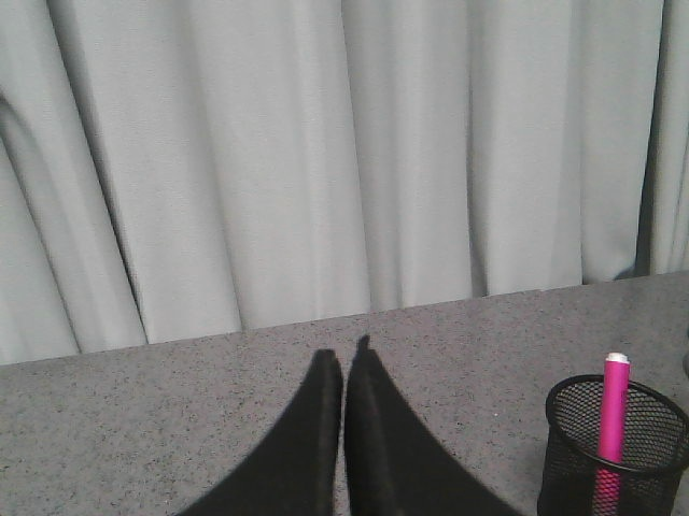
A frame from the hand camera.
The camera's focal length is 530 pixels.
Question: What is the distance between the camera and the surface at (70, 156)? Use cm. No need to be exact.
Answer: 50 cm

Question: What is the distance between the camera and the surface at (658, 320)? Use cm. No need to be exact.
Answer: 62 cm

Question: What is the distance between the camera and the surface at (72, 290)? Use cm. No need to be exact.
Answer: 57 cm

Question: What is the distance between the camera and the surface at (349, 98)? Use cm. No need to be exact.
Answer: 55 cm

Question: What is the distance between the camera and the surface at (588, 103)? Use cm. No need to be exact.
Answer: 65 cm

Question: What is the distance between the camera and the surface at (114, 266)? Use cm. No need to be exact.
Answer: 56 cm

